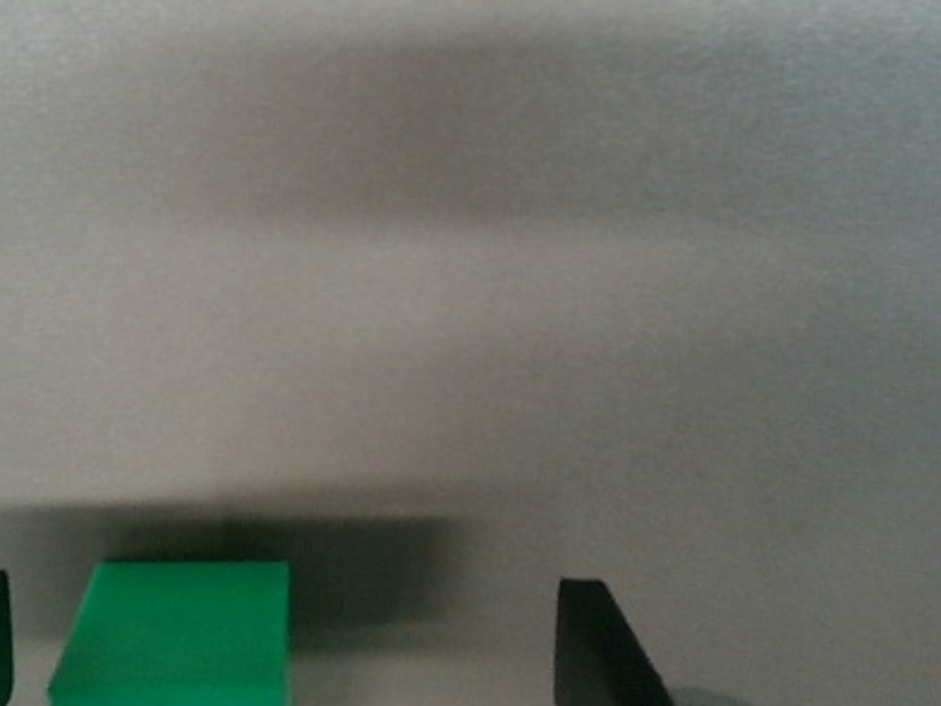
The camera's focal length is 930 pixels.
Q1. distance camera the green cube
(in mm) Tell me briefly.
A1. Around 136mm.

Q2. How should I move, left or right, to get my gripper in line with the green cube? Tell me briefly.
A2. Hmm, left.

